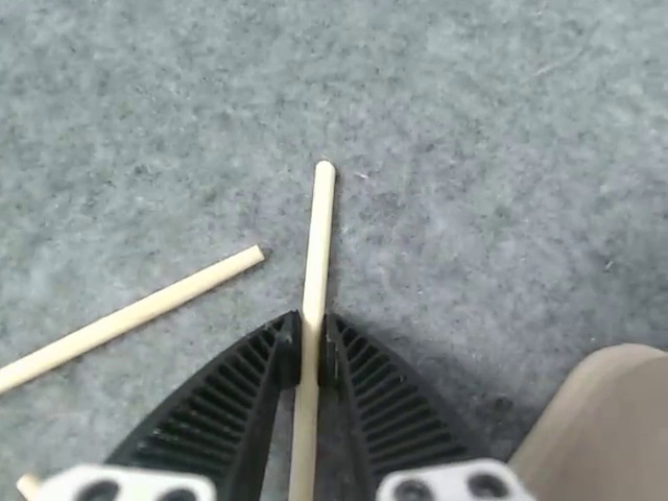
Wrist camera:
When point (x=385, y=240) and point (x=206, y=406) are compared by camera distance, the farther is point (x=385, y=240).
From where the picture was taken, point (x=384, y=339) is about 12.4 centimeters away.
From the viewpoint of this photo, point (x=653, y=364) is 11.5 centimeters away.
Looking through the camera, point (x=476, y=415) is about 11.8 centimeters away.
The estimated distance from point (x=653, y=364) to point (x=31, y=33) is 20.8 centimeters.
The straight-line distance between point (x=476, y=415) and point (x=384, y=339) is 2.9 centimeters.
